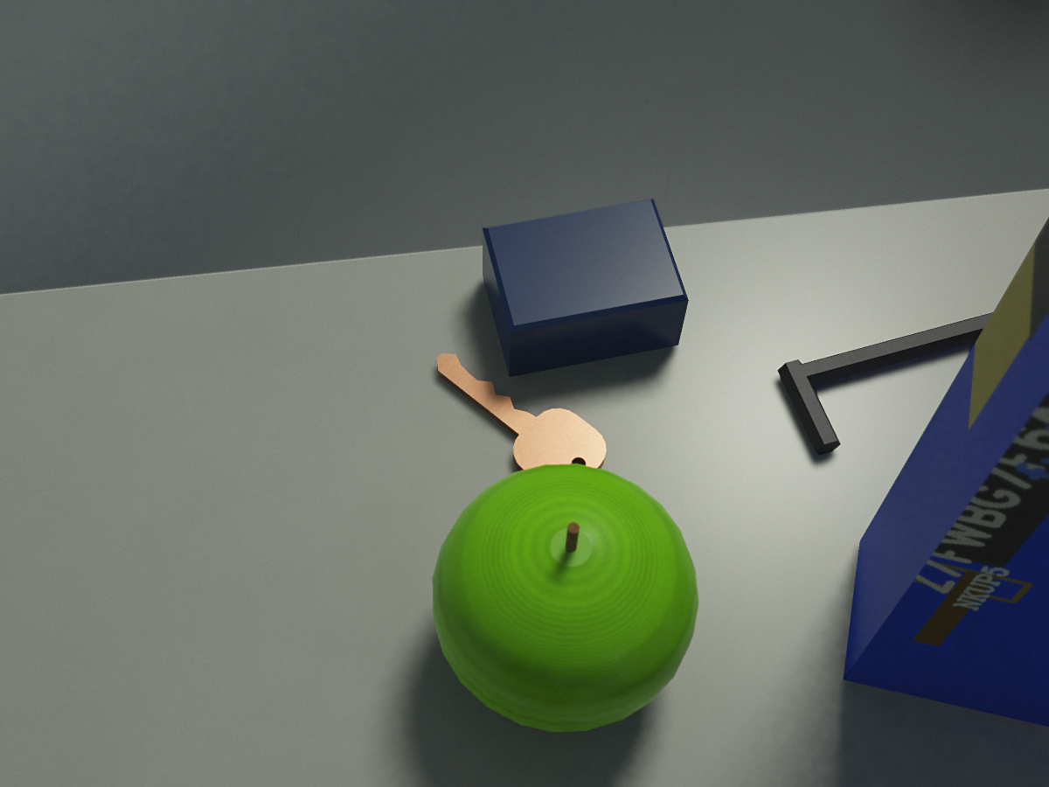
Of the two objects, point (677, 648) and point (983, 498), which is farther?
point (677, 648)

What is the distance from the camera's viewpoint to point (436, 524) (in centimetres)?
35.6

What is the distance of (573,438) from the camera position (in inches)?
14.36

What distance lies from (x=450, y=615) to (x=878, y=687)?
111 mm

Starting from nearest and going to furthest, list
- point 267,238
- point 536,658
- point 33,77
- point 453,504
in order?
point 536,658 → point 453,504 → point 267,238 → point 33,77

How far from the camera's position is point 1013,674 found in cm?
31.0

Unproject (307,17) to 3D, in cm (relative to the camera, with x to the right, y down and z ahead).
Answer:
(-21.8, -37.7, 137.6)

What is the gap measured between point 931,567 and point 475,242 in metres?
0.99

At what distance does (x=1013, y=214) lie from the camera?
410 mm

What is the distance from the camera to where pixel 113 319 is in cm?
38.5

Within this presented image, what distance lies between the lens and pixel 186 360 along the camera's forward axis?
0.38 m

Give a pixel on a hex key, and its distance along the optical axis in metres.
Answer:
[863,362], 0.376 metres

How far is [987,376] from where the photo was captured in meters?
0.26

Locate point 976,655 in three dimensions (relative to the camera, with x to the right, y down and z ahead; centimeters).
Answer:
(10.1, 5.8, 30.6)

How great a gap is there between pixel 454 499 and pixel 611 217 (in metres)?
0.09

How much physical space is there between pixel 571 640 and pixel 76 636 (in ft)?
0.43

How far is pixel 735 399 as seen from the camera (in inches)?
14.82

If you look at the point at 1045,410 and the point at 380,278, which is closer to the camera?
the point at 1045,410
